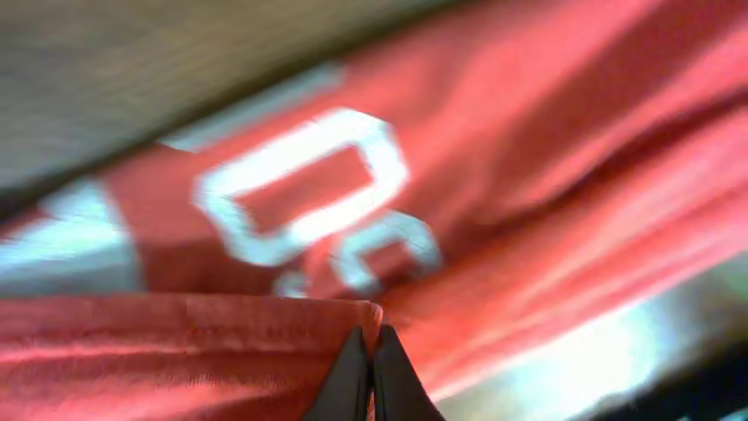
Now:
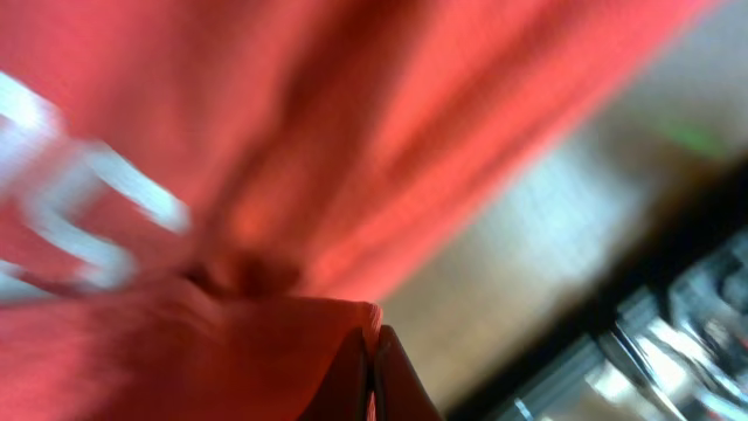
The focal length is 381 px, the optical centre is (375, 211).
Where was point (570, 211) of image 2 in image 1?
[651, 343]
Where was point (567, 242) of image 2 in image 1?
[636, 368]
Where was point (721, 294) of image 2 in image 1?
out of view
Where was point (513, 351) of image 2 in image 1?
out of view
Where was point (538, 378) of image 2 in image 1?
out of view
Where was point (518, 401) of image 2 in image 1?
out of view
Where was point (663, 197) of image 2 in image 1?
[720, 350]
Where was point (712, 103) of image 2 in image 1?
out of view
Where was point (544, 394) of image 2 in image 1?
out of view
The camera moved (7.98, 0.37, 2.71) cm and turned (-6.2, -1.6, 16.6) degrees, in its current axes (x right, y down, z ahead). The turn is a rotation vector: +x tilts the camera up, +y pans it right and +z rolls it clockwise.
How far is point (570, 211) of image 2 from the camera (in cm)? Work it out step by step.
Match in image 1: (651, 343)
Lens distortion: small
Without the rotation = (651, 343) rotated by (6.2, 1.6, -16.6) degrees = (682, 216)
Shift in x = 682 - 570 = 112 px
Pixels from centre = 682 - 375 = 307 px
Depth = (focal length · move right - pixels from centre · move ahead) / shift = (381 · 7.98 - 307 · 2.71) / 112 = (3040.38 - 831.97) / 112 = 2208.41 / 112 = 19.7 cm
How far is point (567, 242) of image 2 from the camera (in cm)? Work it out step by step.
Match in image 1: (636, 368)
Lens distortion: small
Without the rotation = (636, 368) rotated by (6.2, 1.6, -16.6) degrees = (673, 244)
Shift in x = 673 - 567 = 106 px
Pixels from centre = 673 - 375 = 298 px
Depth = (focal length · move right - pixels from centre · move ahead) / shift = (381 · 7.98 - 298 · 2.71) / 106 = (3040.38 - 807.58) / 106 = 2232.8 / 106 = 21.1 cm
